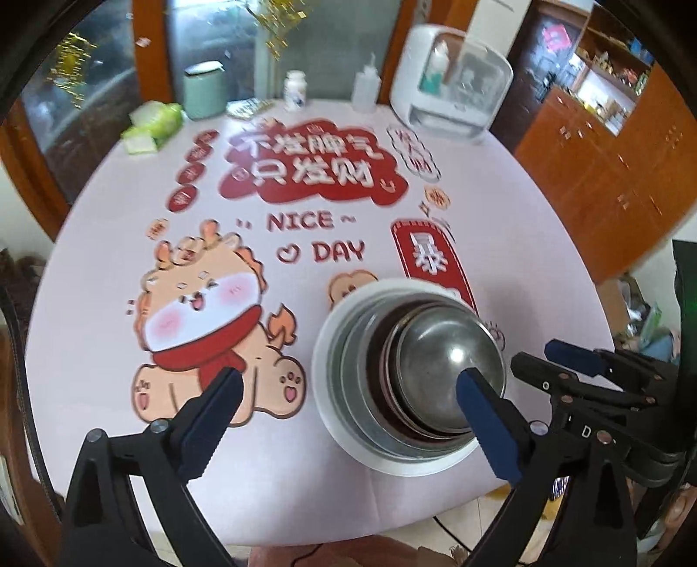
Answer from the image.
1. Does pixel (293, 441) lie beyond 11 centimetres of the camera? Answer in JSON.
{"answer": true}
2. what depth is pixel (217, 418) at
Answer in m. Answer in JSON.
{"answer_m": 0.085}
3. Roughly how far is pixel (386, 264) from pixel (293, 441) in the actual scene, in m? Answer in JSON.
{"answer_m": 0.245}
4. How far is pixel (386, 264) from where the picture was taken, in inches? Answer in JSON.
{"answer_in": 13.9}
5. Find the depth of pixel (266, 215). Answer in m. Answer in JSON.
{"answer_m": 0.362}
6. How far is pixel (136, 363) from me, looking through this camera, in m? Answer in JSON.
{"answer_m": 0.236}
